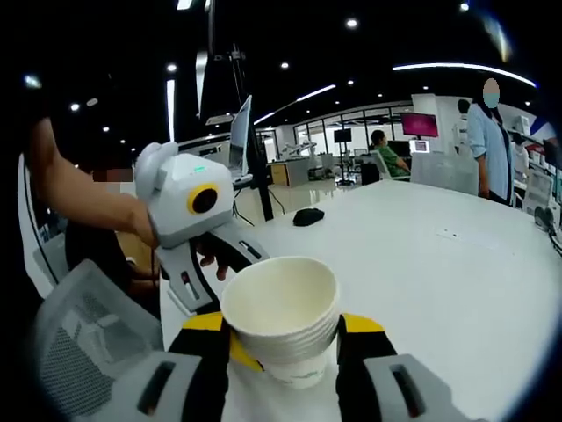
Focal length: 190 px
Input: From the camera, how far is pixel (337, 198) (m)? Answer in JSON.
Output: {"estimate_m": 0.74}
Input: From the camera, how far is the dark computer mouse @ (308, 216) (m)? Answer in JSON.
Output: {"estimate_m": 0.53}
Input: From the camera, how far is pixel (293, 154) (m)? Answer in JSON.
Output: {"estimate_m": 5.12}
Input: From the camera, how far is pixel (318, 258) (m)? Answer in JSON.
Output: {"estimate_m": 0.36}
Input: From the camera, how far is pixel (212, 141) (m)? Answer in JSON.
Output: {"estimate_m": 5.39}
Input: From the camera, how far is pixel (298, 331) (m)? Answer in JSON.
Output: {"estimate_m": 0.07}
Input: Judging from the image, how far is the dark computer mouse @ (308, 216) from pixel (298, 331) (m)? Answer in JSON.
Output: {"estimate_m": 0.47}
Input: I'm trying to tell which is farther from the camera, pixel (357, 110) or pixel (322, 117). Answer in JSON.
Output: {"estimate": "pixel (322, 117)"}
